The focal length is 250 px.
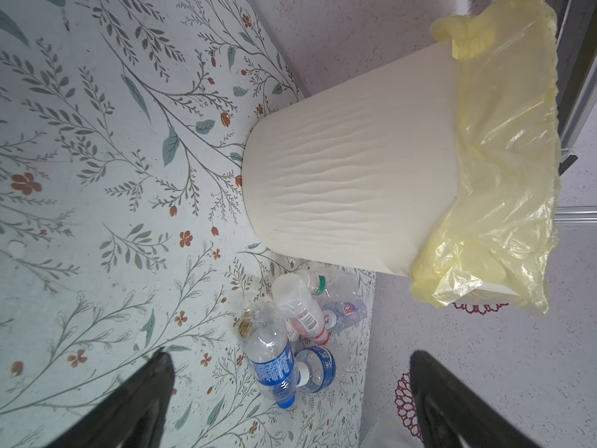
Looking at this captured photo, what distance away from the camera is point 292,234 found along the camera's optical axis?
1.046 ft

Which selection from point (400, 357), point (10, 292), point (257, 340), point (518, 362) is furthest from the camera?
point (400, 357)

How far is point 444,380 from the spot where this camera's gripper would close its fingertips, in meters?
0.05

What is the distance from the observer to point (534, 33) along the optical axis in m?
0.17

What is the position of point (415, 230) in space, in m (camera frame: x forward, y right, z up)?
(0.225, 0.103, -0.005)

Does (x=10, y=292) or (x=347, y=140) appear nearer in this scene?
(x=10, y=292)

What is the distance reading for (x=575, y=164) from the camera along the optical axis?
555mm

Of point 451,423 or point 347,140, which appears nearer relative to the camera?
point 451,423

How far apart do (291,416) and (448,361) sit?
1.744 ft

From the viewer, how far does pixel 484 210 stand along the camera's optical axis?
18.5 cm

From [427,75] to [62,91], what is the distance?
290 mm

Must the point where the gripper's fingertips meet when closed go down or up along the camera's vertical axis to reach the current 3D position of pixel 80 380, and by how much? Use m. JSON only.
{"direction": "down", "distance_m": 0.066}

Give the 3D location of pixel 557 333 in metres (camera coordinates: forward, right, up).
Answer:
(0.638, 0.647, -0.256)

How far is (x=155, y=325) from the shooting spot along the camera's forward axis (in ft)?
0.81

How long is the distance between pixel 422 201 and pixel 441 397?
16.0 cm

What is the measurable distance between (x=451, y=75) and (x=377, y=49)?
295mm

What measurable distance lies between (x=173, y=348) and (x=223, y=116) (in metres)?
0.26

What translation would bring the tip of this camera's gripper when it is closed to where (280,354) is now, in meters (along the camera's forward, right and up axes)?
(0.226, -0.022, -0.105)

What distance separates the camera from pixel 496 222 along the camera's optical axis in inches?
7.25

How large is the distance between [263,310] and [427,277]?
206 millimetres

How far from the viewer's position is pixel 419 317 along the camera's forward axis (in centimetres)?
80.7

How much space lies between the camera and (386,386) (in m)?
0.78

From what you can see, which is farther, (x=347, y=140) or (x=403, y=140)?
(x=347, y=140)

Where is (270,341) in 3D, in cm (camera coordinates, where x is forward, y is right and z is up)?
(30.4, -3.4, -13.3)

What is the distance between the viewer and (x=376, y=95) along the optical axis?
0.24 meters

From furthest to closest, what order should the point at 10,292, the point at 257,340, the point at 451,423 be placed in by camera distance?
the point at 257,340, the point at 10,292, the point at 451,423

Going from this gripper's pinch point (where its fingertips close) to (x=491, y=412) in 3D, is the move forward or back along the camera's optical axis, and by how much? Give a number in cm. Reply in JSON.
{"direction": "back", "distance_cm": 2.8}
